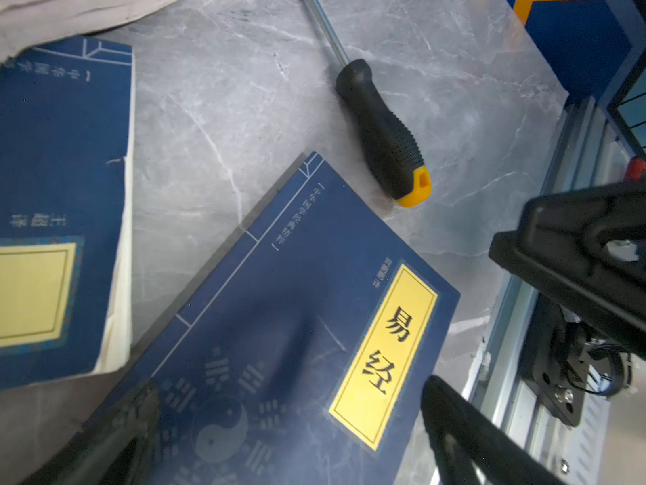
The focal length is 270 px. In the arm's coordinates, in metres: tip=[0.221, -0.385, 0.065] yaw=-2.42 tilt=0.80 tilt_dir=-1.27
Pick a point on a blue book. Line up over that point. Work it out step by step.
Blue book: at (290, 362)
Going straight down, the gripper lands at: (258, 373)
Gap right in the image ≈ 0.016 m
Gap up in the image ≈ 0.003 m
Image right, in the arm's axes = (cos(yaw), sin(yaw)) = (cos(-2.42), sin(-2.42)) = (-0.751, -0.661)
Image up, in the arm's axes = (-sin(yaw), cos(yaw)) = (0.661, -0.751)
Move = gap right * image right + gap up * image up = 0.016 * (-0.751, -0.661) + 0.003 * (0.661, -0.751) = (-0.010, -0.013) m
New position = tip + move = (0.221, -0.385) + (-0.010, -0.013) = (0.211, -0.398) m
Length of the move = sqrt((-0.010)^2 + (-0.013)^2) = 0.016 m
Lined up before moving (within 0.02 m)? 0.016 < 0.02, so yes
